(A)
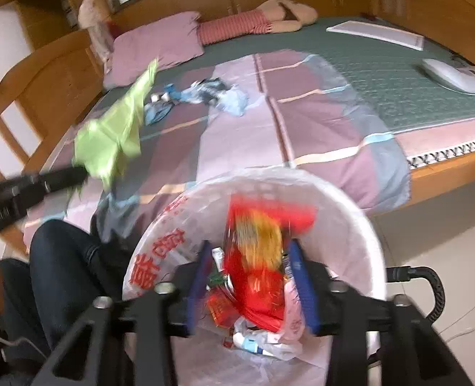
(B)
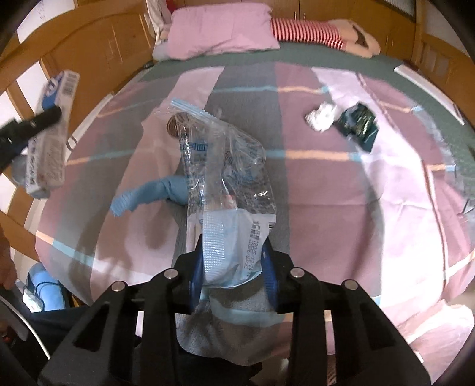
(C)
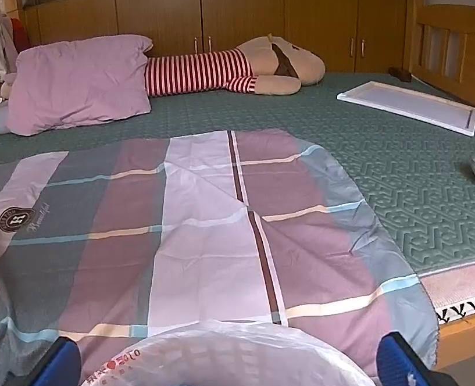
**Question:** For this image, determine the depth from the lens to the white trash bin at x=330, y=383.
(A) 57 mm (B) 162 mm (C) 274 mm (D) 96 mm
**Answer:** (C) 274 mm

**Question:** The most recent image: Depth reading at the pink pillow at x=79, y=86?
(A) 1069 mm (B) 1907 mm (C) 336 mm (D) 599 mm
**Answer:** (A) 1069 mm

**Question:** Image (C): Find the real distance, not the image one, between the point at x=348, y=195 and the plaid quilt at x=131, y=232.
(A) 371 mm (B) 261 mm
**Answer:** (A) 371 mm

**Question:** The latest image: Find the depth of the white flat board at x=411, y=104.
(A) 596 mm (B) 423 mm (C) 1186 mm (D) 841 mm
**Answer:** (C) 1186 mm

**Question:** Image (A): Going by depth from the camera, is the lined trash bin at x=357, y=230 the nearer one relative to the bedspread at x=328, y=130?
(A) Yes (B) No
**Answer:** (A) Yes

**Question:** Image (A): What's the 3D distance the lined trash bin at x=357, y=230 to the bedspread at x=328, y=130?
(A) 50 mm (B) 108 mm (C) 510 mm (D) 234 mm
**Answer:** (D) 234 mm

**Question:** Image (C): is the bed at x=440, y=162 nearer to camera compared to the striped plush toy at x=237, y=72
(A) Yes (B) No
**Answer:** (A) Yes

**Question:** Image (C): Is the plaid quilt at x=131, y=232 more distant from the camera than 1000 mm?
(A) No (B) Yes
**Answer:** (A) No

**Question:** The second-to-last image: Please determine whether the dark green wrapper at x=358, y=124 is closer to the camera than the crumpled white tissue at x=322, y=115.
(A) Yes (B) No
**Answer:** (A) Yes

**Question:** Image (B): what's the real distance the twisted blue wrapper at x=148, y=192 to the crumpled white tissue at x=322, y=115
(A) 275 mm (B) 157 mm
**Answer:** (A) 275 mm

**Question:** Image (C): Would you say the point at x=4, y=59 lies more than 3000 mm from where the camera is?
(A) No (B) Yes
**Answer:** (A) No

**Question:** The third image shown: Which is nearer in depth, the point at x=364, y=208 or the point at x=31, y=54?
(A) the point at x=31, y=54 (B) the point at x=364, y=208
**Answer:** (B) the point at x=364, y=208

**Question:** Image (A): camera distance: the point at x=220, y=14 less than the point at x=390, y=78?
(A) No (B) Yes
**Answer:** (A) No

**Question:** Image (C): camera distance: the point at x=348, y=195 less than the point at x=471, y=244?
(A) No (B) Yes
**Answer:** (A) No

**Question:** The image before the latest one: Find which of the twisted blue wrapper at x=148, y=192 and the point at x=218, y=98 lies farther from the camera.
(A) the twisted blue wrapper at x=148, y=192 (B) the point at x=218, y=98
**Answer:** (B) the point at x=218, y=98

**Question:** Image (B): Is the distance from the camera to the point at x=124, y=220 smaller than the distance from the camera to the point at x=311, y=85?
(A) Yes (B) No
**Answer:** (A) Yes

